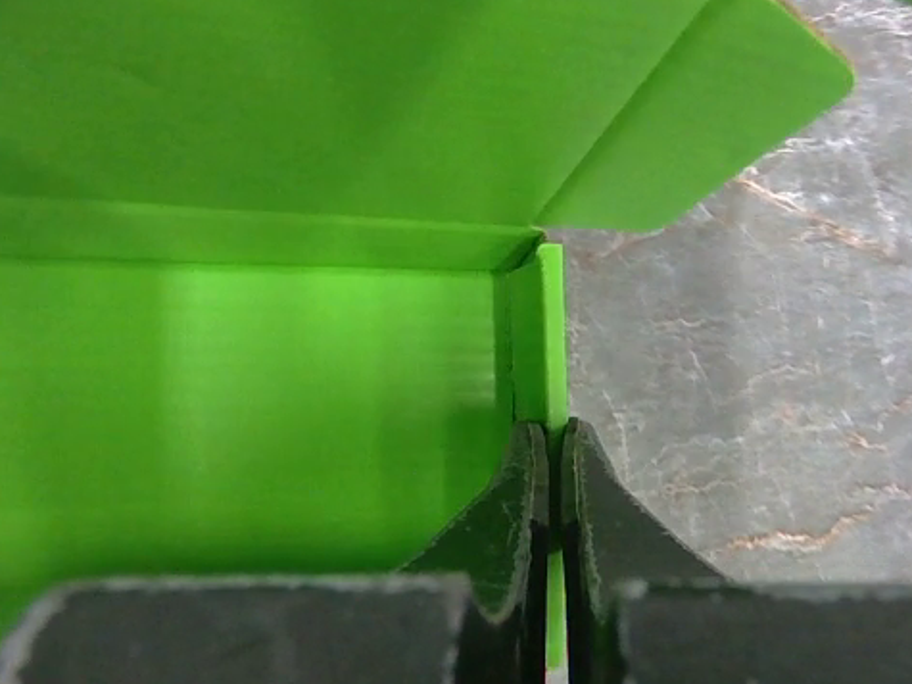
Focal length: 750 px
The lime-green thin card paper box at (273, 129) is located 3 in from the end effector's fingertips.
